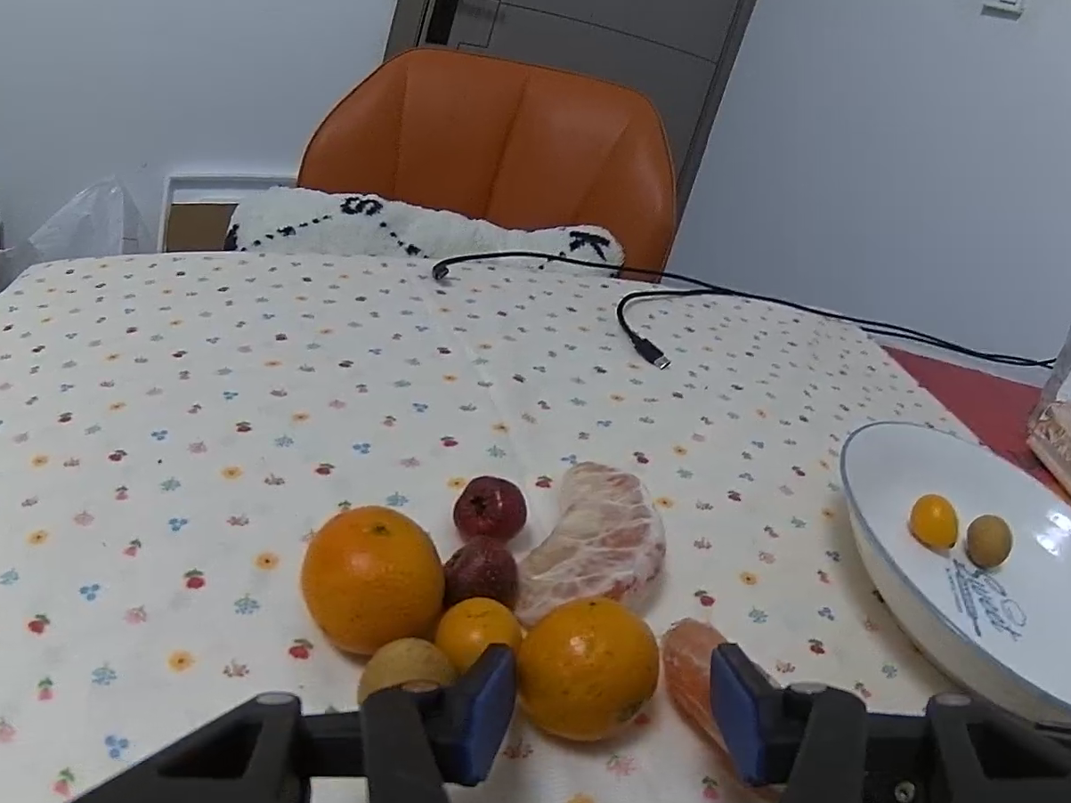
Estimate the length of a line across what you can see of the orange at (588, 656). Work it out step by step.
Real size ≈ 3.8 cm
Opposite edges: (588, 598), (588, 742)
Size in pixels = 742 − 598 = 144 px
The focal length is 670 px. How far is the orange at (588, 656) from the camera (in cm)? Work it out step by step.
Distance from the camera = focal length × real size ÷ size in pixels = 670 × 3.8 ÷ 144 = 17.7 cm
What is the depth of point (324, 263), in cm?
40.0
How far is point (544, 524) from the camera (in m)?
0.25
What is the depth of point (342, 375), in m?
0.29
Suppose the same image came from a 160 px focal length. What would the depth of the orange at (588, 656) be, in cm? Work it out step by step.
Distance from the camera = focal length × real size ÷ size in pixels = 160 × 3.8 ÷ 144 = 4.2 cm
